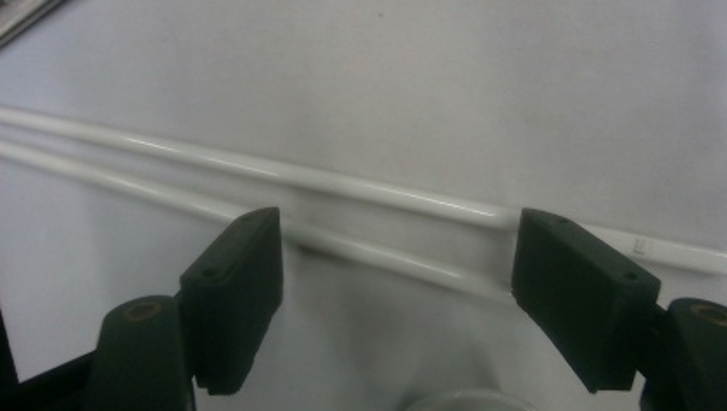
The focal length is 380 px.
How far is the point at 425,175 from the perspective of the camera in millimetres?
112

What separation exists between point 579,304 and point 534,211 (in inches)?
1.28

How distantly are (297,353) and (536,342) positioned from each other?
7.2 centimetres

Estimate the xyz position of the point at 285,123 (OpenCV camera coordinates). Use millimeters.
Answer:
(-23, -24, 111)

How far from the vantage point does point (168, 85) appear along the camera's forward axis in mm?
110

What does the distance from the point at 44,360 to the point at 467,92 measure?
0.492ft

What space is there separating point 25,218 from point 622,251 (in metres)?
0.179

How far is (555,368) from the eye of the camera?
114mm

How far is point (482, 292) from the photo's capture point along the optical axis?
11.3 cm

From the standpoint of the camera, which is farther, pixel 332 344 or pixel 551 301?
pixel 332 344

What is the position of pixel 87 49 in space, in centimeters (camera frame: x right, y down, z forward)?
(-8.1, -4.6, 11.0)

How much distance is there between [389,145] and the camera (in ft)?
0.365

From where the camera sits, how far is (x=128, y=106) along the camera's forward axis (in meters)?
0.110

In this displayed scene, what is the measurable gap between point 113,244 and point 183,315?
0.065 metres

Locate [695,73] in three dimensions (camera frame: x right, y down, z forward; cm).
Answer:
(9.9, -3.9, 11.1)

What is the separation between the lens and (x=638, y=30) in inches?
4.36

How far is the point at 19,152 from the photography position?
0.362 ft

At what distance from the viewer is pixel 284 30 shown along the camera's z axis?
11.0 centimetres

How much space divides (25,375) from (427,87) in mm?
148

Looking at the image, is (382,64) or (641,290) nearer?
(641,290)
